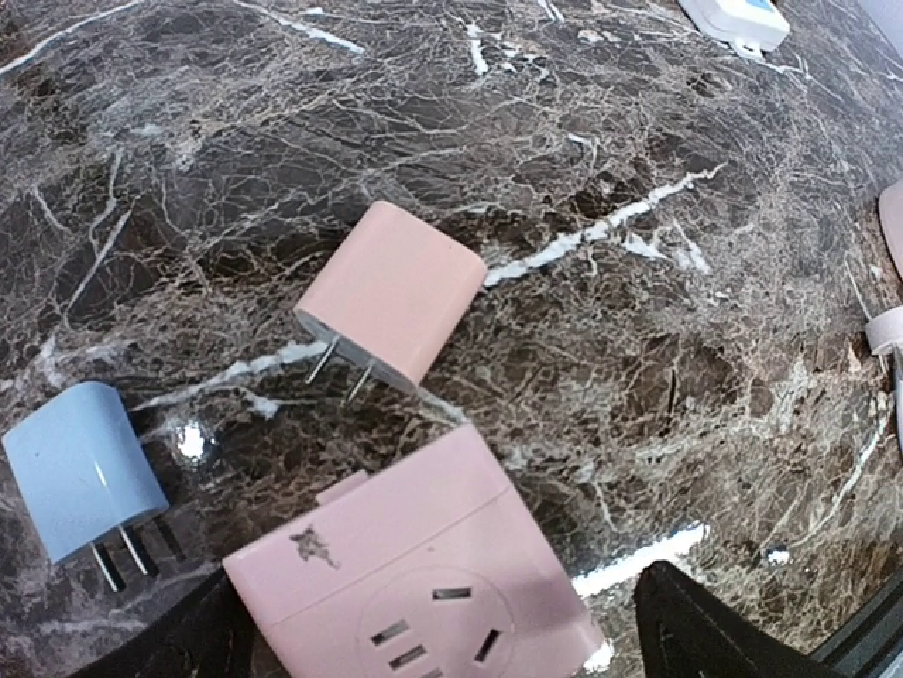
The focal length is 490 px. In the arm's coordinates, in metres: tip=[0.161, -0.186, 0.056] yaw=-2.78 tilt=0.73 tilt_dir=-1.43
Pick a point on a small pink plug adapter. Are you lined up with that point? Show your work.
Small pink plug adapter: pixel (421, 572)
Spot straight below the gripper: (451, 597)
Gap right in the image ≈ -0.008 m
Gap up in the image ≈ 0.007 m
Image right, in the arm's axes = (cos(yaw), sin(yaw)) = (cos(-2.78), sin(-2.78)) = (-0.935, -0.354)
Image up, in the arm's axes = (-sin(yaw), cos(yaw)) = (0.354, -0.935)
Move = gap right × image right + gap up × image up = -0.008 × (-0.935, -0.354) + 0.007 × (0.354, -0.935) = (0.010, -0.004) m
New position = tip + move = (0.161, -0.186) + (0.010, -0.004) = (0.171, -0.190) m
Distance to move = √(0.010² + (-0.004)²) = 0.011 m
Lined up (within 0.02 m)? 0.011 < 0.02, so yes
